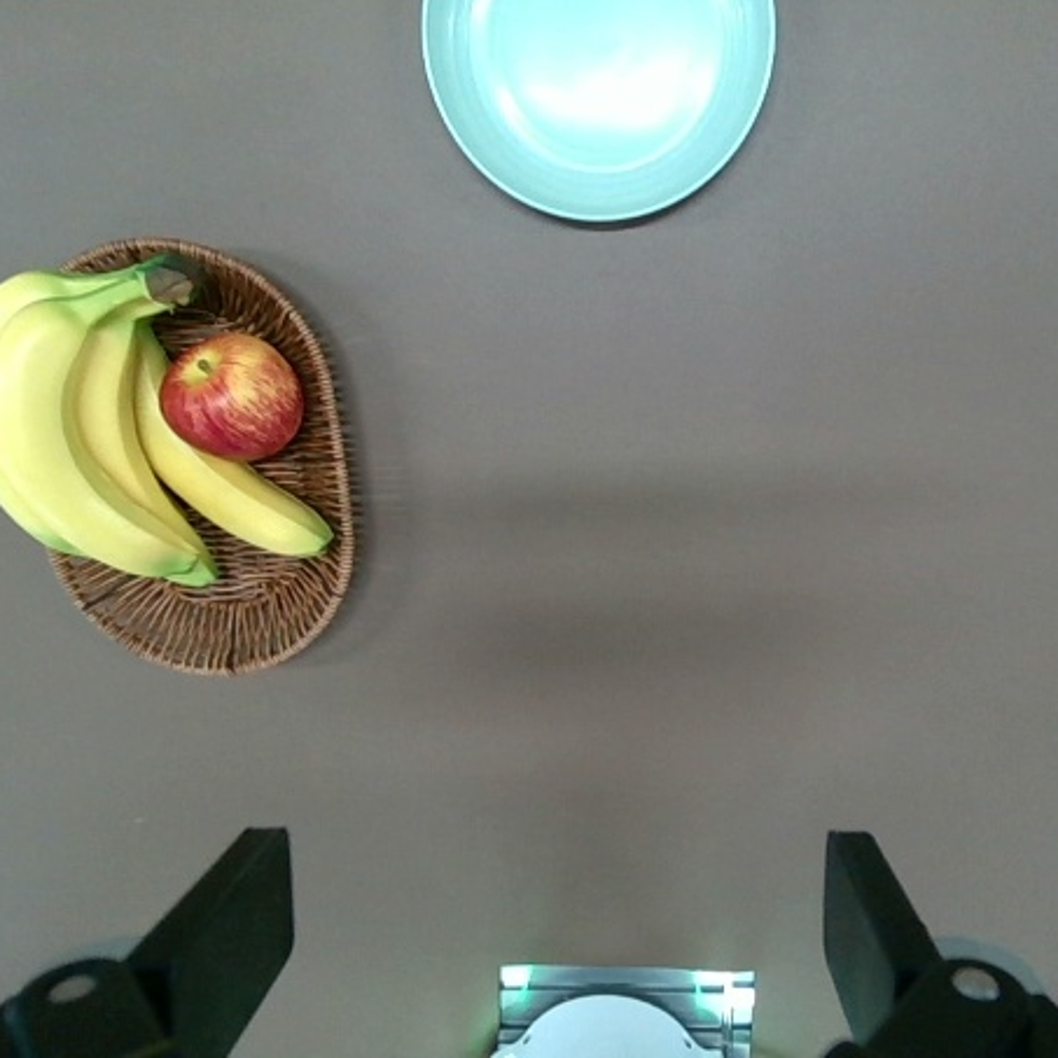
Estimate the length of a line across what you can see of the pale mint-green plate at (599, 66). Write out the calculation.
True size ≈ 19.3 cm
Edge pixels: (428, 79), (769, 79)
Size in the image = 769 − 428 = 341 px
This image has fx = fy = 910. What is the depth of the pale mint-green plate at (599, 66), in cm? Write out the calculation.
Depth = focal length × true size ÷ size in the image = 910 × 19.3 ÷ 341 = 51.5 cm
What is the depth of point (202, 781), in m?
0.66
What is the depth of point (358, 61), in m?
0.53
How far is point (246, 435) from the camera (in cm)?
52.9
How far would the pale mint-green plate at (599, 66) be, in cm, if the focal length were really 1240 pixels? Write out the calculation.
Depth = focal length × true size ÷ size in the image = 1240 × 19.3 ÷ 341 = 70.2 cm
